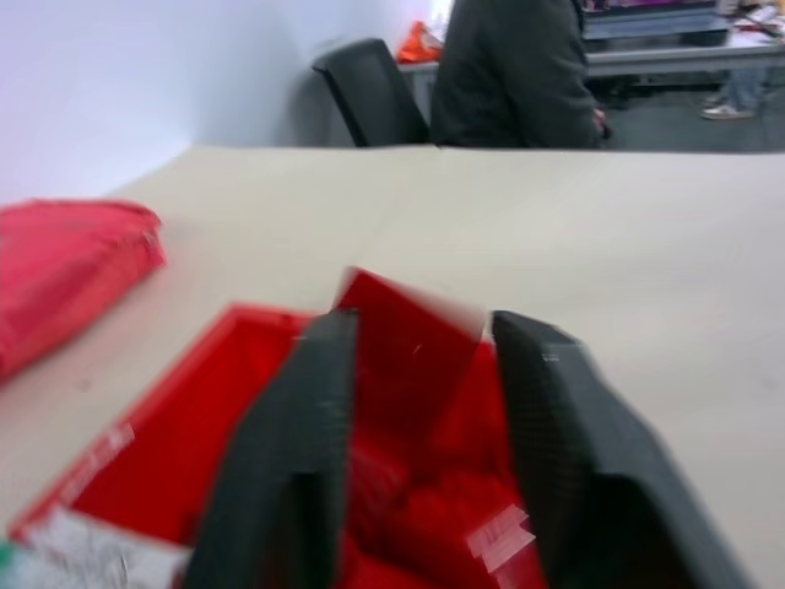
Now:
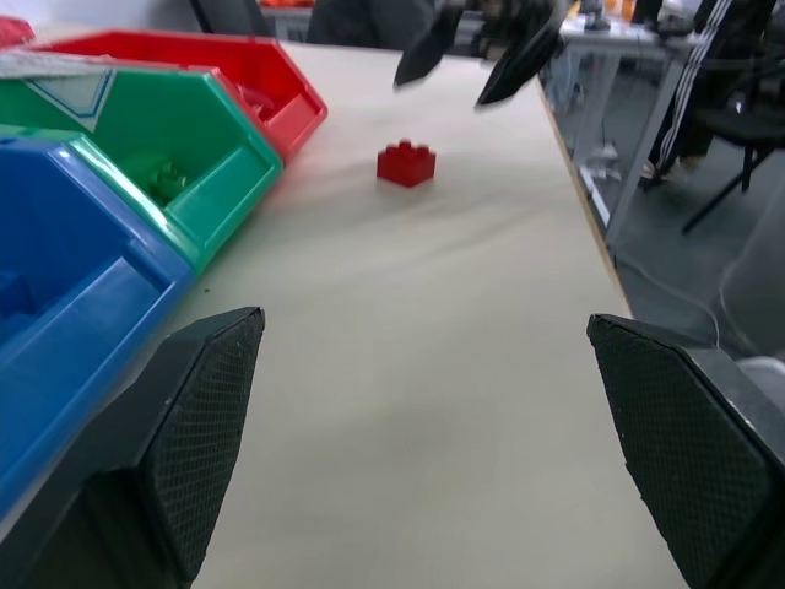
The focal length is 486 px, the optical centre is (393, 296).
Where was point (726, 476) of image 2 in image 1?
on the gripper
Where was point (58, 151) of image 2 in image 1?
out of view
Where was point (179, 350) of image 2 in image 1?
on the gripper
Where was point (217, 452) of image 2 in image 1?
on the gripper
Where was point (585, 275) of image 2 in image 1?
out of view
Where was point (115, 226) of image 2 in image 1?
out of view
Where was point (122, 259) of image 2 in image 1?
out of view
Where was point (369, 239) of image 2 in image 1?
out of view
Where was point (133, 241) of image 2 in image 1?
out of view
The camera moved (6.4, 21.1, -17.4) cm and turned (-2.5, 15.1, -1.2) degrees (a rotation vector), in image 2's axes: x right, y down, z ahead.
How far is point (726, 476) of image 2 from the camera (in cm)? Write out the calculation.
Same point in image 1: it moves with the camera, so can't triangulate
Depth ~ 6.2 cm
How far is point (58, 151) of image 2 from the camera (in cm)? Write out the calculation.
Same point in image 1: out of view, so can't triangulate
Depth ~ 16.6 cm
